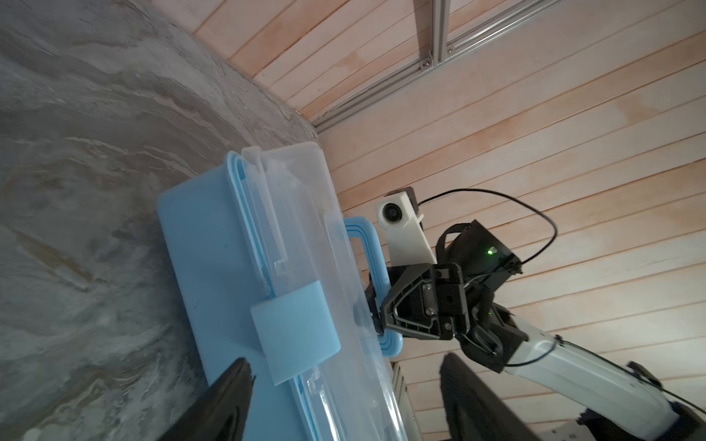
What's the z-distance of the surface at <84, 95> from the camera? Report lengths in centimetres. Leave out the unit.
20.7
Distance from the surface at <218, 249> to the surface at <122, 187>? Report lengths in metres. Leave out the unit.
0.116
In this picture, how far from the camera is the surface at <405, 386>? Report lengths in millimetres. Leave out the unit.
749
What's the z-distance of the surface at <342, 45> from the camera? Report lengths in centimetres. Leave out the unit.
53.6
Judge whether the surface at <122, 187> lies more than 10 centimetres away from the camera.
Yes
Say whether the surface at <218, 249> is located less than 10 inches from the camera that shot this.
Yes
